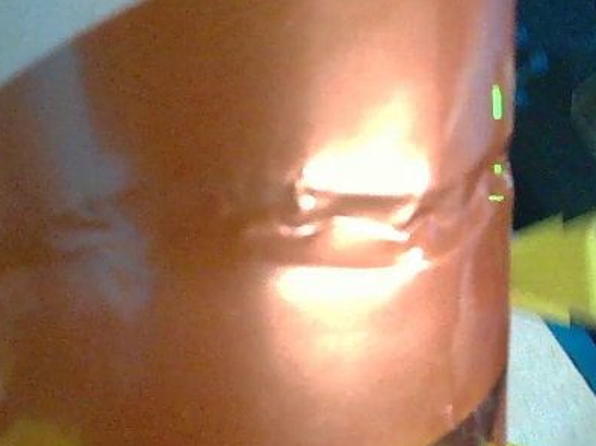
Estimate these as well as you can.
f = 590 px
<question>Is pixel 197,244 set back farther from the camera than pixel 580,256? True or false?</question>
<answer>False</answer>
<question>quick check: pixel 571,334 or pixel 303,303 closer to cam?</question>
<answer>Pixel 303,303</answer>
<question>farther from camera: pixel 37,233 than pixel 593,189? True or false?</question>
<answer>False</answer>
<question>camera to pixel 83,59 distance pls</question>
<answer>45mm</answer>
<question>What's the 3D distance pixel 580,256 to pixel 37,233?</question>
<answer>210mm</answer>
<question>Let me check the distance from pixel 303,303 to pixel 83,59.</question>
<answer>26mm</answer>
